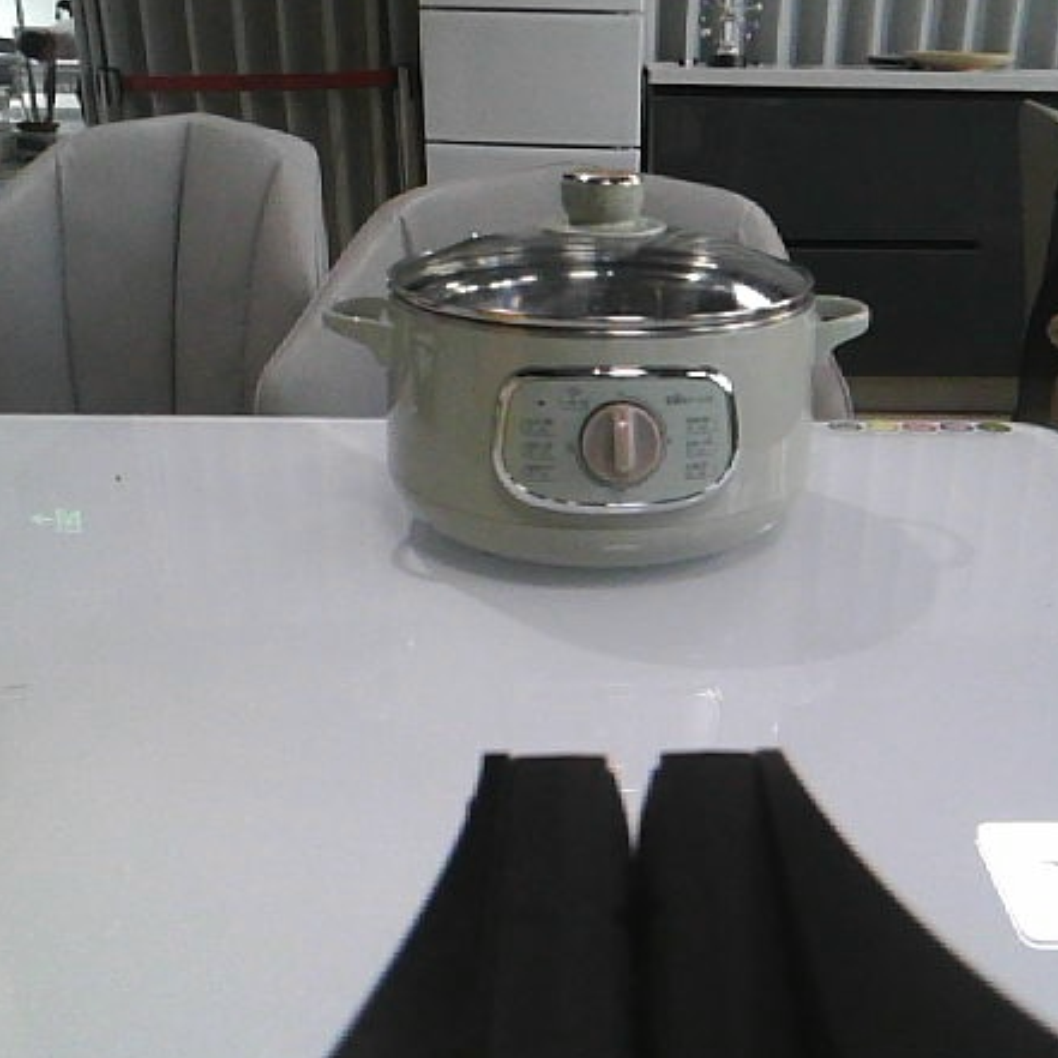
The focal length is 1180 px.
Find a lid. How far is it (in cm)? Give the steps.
Location: (562, 279)
Edge pixels: (389, 280), (812, 280)
Span in pixels = 812 − 389 = 423 px
Real span ≈ 23.3 cm
Depth = focal length × real span ÷ span in pixels = 1180 × 23.3 ÷ 423 = 65.0 cm
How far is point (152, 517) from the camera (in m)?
0.702
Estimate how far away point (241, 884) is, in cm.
40.3
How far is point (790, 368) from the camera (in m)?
0.624
